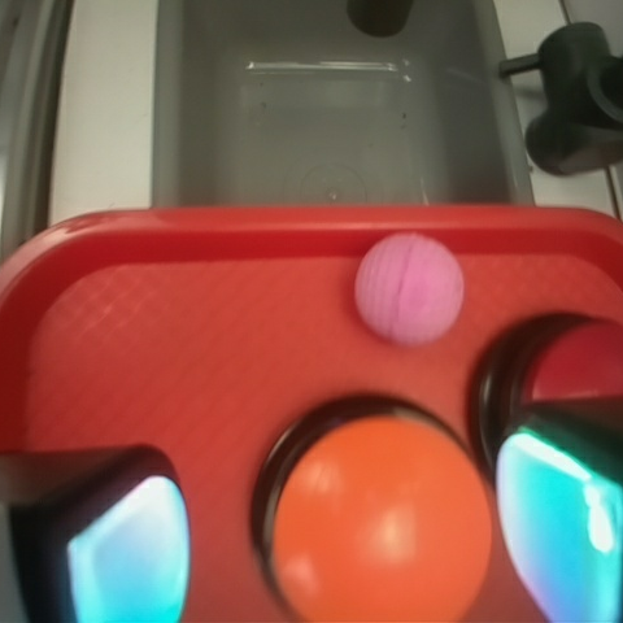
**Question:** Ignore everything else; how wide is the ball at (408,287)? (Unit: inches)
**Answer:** 1.5

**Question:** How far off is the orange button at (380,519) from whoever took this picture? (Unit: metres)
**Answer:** 0.129

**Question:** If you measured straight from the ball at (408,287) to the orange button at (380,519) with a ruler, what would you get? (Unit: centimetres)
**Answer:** 7.4

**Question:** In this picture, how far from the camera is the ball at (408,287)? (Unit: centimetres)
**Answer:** 14.3

